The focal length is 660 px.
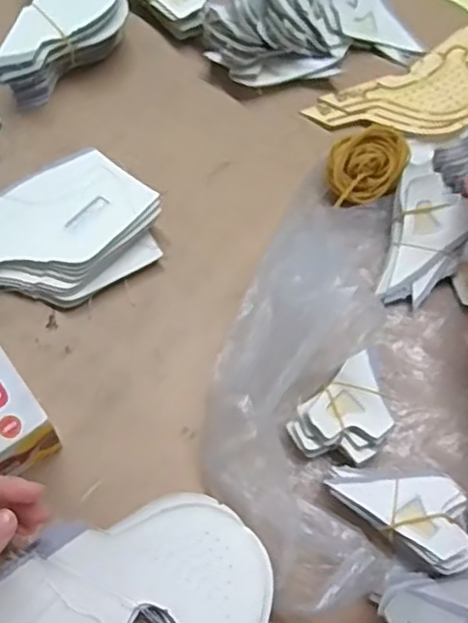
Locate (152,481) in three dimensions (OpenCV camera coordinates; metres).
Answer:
(-0.053, 0.109, 0.410)

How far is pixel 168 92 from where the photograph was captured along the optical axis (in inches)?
21.19

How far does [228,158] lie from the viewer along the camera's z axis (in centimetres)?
52.0

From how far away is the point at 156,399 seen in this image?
435mm

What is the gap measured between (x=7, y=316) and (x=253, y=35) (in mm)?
284

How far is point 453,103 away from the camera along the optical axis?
541mm

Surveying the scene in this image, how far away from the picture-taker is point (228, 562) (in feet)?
1.223

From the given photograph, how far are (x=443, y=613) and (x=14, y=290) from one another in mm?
336

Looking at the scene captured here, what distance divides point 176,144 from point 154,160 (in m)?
0.024

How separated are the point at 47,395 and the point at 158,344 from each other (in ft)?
0.273

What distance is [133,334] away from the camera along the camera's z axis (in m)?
0.452

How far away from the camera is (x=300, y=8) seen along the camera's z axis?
0.544 m

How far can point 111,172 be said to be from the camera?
18.37 inches

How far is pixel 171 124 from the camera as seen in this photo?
0.528 metres

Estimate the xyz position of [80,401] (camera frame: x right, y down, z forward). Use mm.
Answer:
(-103, 61, 427)

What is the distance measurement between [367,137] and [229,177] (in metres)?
0.099

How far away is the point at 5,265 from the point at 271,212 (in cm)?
19.6

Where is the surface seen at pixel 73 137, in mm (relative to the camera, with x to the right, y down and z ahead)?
(-127, -134, 512)
